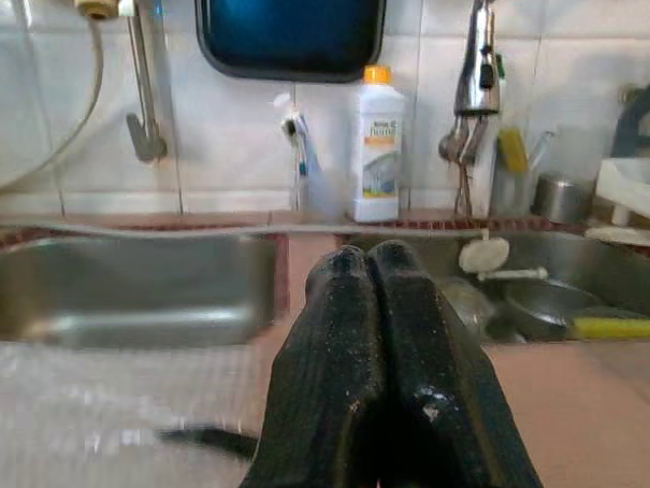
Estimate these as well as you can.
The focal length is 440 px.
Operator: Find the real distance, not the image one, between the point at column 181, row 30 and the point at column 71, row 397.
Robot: 0.547 meters
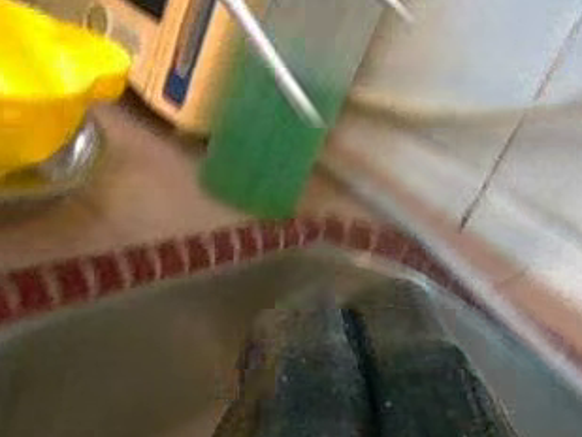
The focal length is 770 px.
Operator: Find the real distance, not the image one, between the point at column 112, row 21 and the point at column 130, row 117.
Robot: 0.058 meters
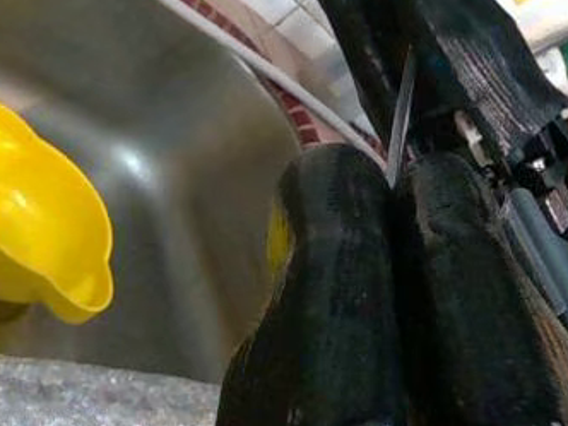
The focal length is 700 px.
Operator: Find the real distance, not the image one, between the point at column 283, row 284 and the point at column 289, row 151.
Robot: 0.496 meters
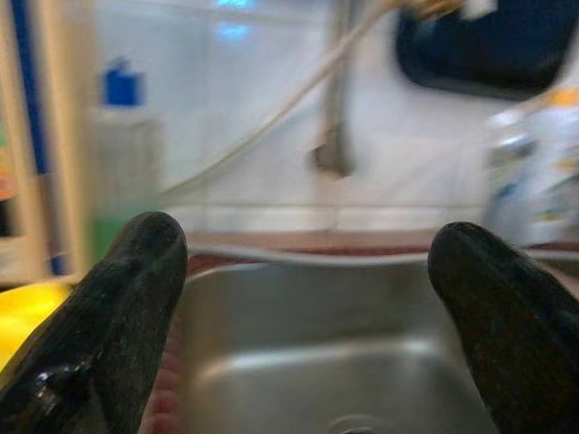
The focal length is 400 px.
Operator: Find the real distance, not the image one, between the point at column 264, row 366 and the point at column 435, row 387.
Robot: 0.228 meters
